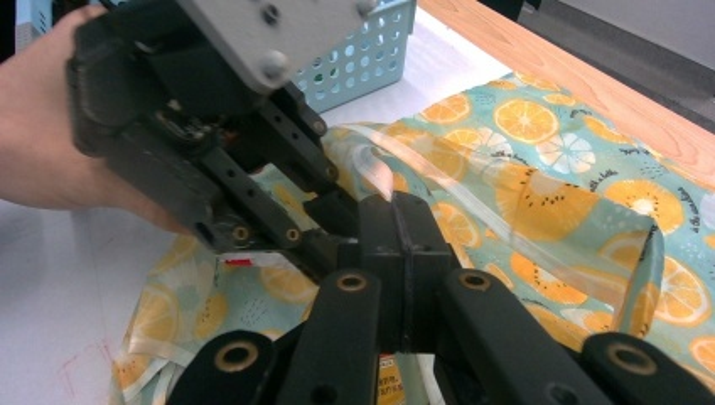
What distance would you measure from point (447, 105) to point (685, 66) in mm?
1545

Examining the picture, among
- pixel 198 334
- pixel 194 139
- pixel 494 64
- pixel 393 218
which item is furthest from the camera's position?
pixel 494 64

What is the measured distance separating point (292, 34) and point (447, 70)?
304 mm

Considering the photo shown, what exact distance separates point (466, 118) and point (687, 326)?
198 mm

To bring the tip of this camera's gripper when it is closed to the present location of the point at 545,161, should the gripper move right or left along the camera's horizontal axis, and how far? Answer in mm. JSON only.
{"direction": "right", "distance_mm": 137}

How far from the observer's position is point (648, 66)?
4.624 ft

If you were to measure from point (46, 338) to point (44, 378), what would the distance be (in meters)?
0.025

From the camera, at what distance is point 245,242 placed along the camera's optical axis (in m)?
0.137

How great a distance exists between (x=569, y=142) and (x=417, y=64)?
16.3 cm

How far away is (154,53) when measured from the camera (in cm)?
10.5

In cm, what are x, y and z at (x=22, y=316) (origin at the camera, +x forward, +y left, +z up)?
(23.2, 21.3, -7.3)

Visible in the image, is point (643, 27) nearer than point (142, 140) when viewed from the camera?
No

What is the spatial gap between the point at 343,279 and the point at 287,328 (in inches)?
6.41

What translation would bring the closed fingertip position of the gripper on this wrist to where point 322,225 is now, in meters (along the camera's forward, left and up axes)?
(0.072, 0.026, -0.005)

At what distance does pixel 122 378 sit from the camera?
0.200 metres

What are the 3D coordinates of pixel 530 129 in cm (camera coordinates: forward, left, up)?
(30.1, -14.3, 6.0)

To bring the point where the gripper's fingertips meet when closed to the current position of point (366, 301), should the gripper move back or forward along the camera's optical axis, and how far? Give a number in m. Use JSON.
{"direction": "back", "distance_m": 0.046}

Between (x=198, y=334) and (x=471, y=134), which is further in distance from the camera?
(x=471, y=134)

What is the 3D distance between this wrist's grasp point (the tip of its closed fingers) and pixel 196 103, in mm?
70

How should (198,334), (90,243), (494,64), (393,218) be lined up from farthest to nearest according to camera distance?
(494,64), (90,243), (198,334), (393,218)

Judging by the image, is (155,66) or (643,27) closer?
(155,66)

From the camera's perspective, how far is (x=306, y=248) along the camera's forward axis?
0.154 m

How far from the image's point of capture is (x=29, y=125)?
13.5 centimetres

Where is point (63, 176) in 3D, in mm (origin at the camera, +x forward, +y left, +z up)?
(142, 115, 10)

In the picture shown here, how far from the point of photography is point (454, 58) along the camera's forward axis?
0.377m

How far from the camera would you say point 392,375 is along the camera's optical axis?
7.05 inches

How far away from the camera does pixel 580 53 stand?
149.4cm
